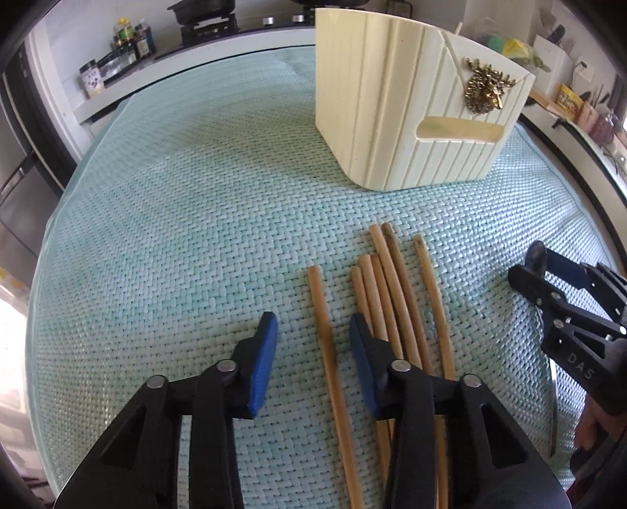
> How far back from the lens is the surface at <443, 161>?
15.1 centimeters.
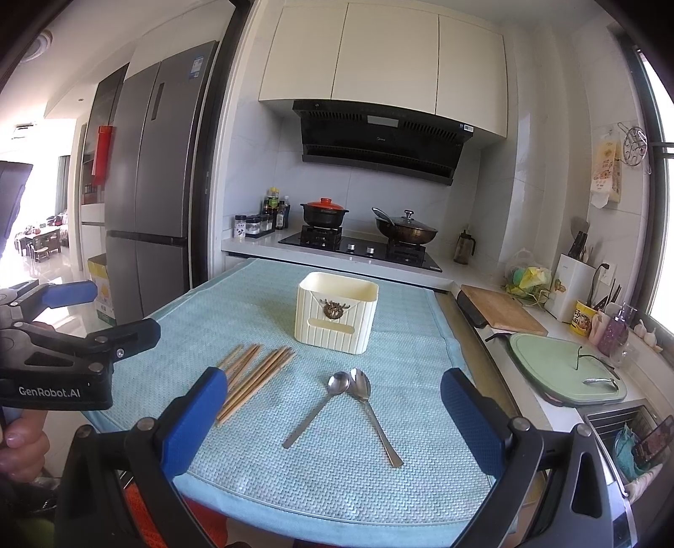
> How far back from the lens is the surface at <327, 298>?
50.0 centimeters.
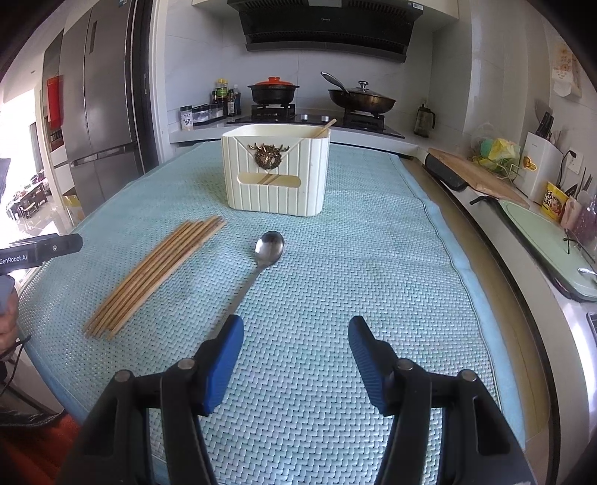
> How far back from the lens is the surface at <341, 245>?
30.5 centimeters.
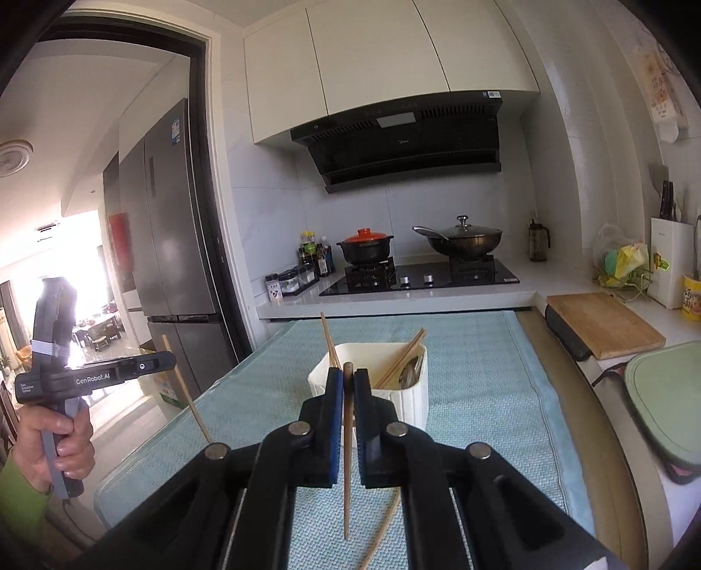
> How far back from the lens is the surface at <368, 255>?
109.6 centimeters.
